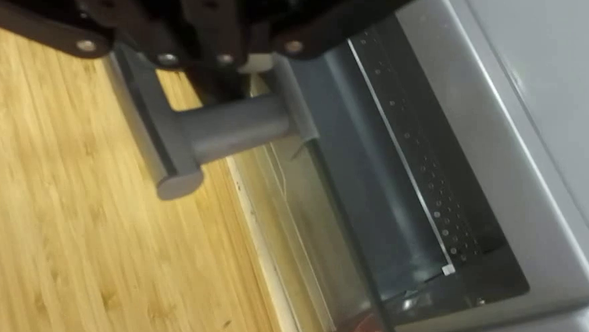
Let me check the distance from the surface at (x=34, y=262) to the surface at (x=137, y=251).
2.5 in.
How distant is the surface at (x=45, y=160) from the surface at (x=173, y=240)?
4.1 in.
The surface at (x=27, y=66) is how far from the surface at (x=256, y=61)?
11.4 in.
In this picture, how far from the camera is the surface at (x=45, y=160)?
13.9 in.
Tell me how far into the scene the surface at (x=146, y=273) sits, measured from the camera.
14.0 in.
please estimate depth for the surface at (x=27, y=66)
14.5 in.
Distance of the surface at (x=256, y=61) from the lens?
6.0 in.
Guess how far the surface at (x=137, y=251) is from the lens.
14.1 in.
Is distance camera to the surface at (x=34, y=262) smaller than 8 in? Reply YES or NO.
NO.
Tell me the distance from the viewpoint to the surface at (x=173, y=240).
14.6 in.
